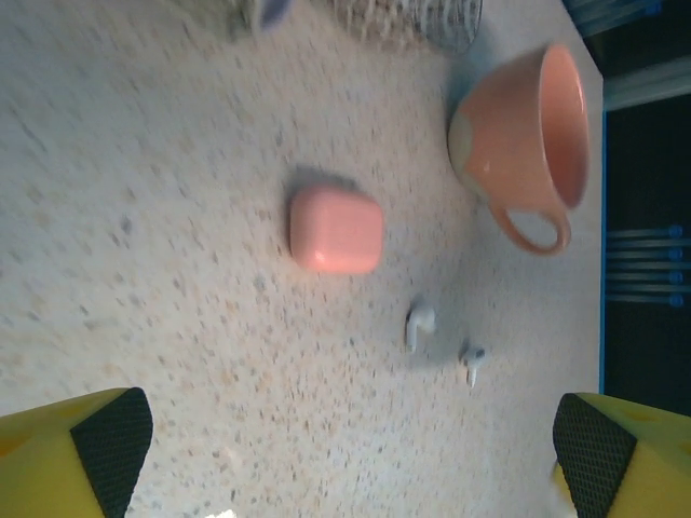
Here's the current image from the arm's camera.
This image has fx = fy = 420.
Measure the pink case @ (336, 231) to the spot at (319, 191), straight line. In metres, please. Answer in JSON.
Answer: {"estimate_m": 0.021}
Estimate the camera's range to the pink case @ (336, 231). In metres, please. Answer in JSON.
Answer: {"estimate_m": 0.208}
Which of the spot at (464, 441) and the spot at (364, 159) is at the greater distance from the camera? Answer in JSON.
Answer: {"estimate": "spot at (464, 441)"}
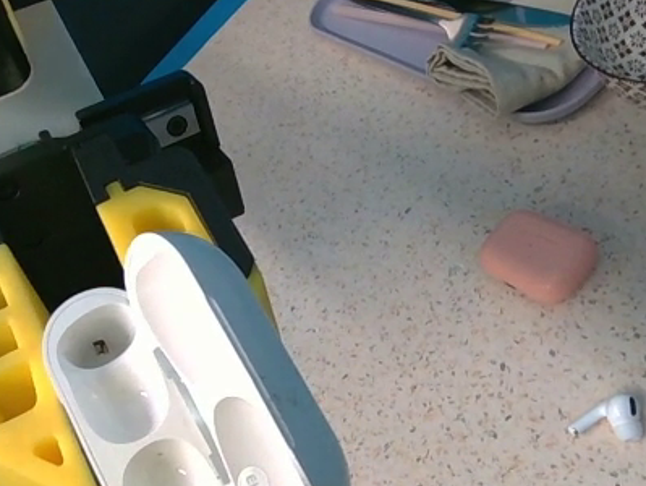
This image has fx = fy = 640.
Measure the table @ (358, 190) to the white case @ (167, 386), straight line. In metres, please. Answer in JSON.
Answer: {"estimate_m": 0.381}
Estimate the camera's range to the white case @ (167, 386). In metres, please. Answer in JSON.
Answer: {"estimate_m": 0.112}
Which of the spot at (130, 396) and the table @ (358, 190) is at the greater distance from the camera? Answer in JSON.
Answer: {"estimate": "table @ (358, 190)"}
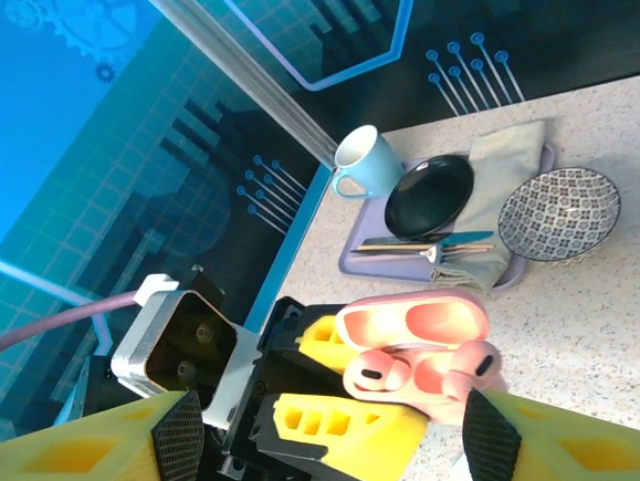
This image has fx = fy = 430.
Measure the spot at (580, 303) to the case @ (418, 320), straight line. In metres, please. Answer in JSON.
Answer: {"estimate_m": 0.372}
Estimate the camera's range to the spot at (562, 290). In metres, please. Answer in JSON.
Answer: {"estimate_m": 0.460}
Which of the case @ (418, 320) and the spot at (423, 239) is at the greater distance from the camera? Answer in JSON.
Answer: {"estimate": "spot at (423, 239)"}
